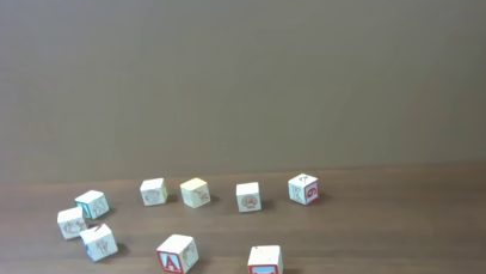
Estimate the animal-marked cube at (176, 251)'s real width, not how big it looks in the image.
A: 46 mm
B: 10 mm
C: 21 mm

A

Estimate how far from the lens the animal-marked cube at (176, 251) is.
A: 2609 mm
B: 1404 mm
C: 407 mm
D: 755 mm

C

